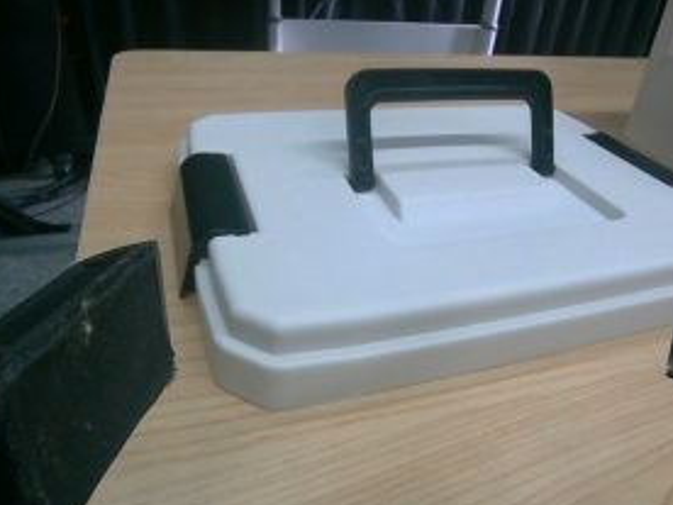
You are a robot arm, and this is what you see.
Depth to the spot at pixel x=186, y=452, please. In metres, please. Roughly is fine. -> approximately 0.15 m
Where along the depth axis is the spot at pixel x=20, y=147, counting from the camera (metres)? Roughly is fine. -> approximately 1.51 m
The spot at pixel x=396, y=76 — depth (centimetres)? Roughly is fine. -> approximately 23 cm
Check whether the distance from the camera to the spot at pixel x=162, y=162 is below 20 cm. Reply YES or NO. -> NO
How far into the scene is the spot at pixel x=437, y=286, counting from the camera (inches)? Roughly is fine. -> approximately 7 in
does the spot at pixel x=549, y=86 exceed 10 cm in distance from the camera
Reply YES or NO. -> YES
